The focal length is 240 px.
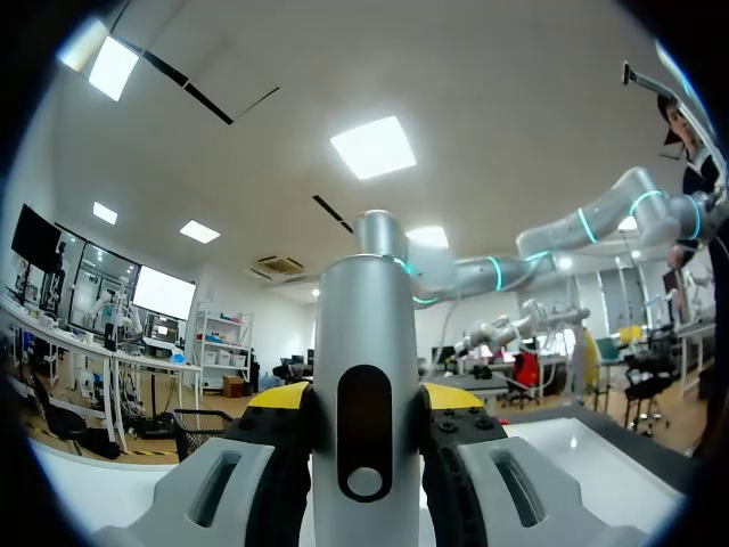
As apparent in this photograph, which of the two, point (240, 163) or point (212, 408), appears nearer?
point (240, 163)

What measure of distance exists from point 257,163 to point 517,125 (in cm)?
243.3

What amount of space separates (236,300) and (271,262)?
132.2cm

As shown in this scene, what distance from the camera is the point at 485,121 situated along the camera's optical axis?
1499mm

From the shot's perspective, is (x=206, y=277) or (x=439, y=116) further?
(x=206, y=277)

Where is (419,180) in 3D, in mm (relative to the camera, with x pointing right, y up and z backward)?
(509, 1047, -2292)

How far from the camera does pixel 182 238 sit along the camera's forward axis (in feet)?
10.33

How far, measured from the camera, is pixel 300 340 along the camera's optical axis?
18.997 feet

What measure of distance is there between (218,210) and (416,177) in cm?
248.7

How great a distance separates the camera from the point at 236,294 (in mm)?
4577

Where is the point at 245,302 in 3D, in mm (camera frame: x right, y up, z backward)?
(-2709, -440, -4735)

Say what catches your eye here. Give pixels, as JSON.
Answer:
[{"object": "probe", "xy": [367, 376]}]

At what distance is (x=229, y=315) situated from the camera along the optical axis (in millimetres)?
4341

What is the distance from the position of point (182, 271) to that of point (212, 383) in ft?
8.24

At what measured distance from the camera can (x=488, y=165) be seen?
6.499ft

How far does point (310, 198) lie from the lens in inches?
101.82

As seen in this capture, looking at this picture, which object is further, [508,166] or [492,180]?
[492,180]

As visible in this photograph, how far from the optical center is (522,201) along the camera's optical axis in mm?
2389
